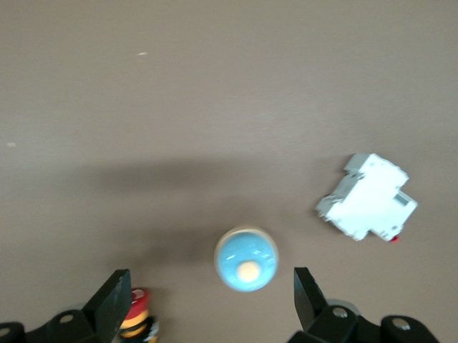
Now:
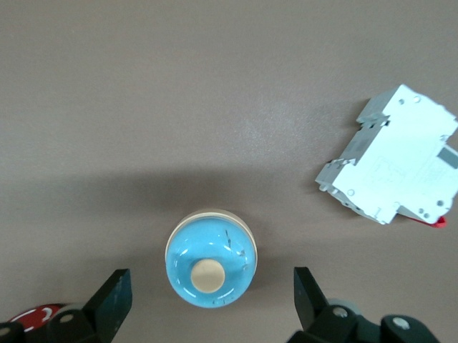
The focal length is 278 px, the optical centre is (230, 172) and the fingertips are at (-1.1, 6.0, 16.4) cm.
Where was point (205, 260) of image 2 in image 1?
[246, 262]
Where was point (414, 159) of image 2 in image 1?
[379, 200]
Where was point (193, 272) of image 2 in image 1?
[238, 269]
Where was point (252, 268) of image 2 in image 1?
[274, 267]
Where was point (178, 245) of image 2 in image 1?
[227, 250]
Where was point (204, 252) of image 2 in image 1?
[245, 256]
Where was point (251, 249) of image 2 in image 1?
[274, 255]
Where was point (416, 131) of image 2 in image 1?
[381, 182]
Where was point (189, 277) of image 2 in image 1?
[235, 272]
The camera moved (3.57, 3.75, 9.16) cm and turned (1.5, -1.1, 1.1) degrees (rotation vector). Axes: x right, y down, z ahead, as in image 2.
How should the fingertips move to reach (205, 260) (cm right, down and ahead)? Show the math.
In image 1: (246, 262)
Lens distortion: small
With the camera's turn undone = (246, 262) rotated by (-1.5, 1.1, -1.1) degrees = (253, 270)
Parallax in x = 253 - 205 = 48 px
Pixels from centre = 253 - 230 = 23 px
Depth = (focal length × move right - pixels from centre × move ahead) / parallax = (278 × 3.57 - 23 × 9.16) / 48 = (992.46 - 210.68) / 48 = 781.78 / 48 = 16.3 cm
Right of the camera = (x - centre x) × depth / focal length = (205 - 230) × 16.3 / 278 = -1.5 cm
Down from the camera = (y - centre y) × depth / focal length = (260 - 172) × 16.3 / 278 = 5.2 cm
From the fingertips = (right, down, depth) - fingertips = (-1.5, 5.2, 16.3) - (-1.1, 6.0, 16.4) = (-0.4, -0.8, -0.1) cm
Would closing now pinch that exact spot? yes
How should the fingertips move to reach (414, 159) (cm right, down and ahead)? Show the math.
In image 1: (379, 200)
Lens distortion: small
With the camera's turn undone = (379, 200) rotated by (-1.5, 1.1, -1.1) degrees = (387, 205)
Parallax in y = 205 - 159 = 46 px
Pixels from centre = 205 - 172 = 33 px
Depth = (focal length × move down - pixels from centre × move ahead) / parallax = (278 × 3.75 - 33 × 9.16) / 46 = (1042.5 - 302.28) / 46 = 740.22 / 46 = 16.1 cm
Right of the camera = (x - centre x) × depth / focal length = (414 - 230) × 16.1 / 278 = 10.7 cm
Down from the camera = (y - centre y) × depth / focal length = (159 - 172) × 16.1 / 278 = -0.8 cm
From the fingertips = (right, down, depth) - fingertips = (10.7, -0.8, 16.1) - (-1.1, 6.0, 16.4) = (11.8, -6.8, -0.3) cm
Would closing now pinch that exact spot? no
